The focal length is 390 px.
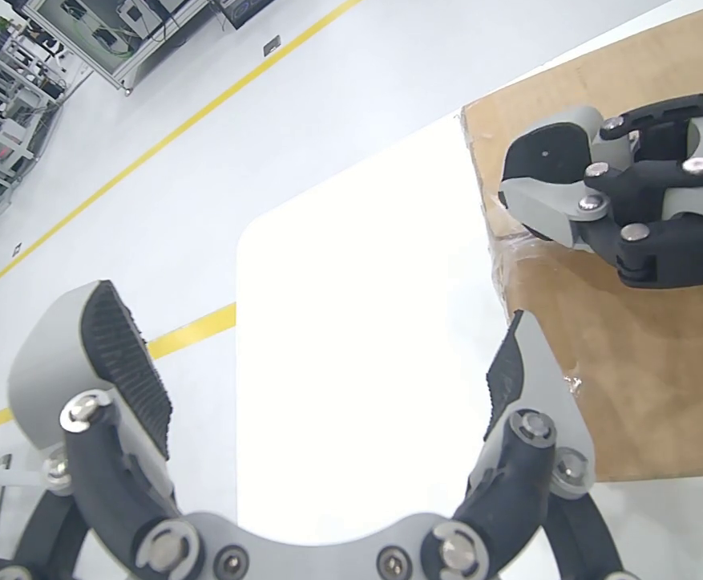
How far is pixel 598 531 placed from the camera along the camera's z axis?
77mm

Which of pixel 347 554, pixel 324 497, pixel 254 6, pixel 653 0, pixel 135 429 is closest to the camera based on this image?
pixel 347 554

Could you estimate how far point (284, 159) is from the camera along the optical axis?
5.373ft

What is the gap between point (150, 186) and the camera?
84.14 inches

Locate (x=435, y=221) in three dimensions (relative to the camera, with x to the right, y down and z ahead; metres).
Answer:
(0.096, -0.079, 0.448)

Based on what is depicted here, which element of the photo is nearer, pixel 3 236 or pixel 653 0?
pixel 653 0

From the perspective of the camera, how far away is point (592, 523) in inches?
3.09

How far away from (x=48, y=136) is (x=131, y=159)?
2.232m

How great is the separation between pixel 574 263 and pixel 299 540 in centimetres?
35.6

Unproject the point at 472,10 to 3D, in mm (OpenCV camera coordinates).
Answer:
(466, -1072, 1483)

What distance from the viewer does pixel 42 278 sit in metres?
2.371

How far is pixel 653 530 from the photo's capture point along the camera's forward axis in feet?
0.865

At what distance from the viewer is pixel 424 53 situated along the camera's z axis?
1509mm

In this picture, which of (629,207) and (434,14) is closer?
(629,207)

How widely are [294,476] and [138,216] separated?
2112 millimetres

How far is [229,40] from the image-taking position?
240.2cm

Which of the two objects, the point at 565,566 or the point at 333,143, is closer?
the point at 565,566

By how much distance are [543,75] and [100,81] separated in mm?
4568

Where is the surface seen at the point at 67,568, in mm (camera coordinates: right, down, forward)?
(-57, 57, 68)

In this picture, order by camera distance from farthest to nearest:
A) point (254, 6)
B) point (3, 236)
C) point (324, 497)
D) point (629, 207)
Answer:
point (3, 236) > point (254, 6) > point (324, 497) > point (629, 207)

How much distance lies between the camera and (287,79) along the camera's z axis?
1883 mm

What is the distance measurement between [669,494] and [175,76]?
322.8 centimetres

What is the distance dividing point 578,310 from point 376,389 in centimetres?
24.1
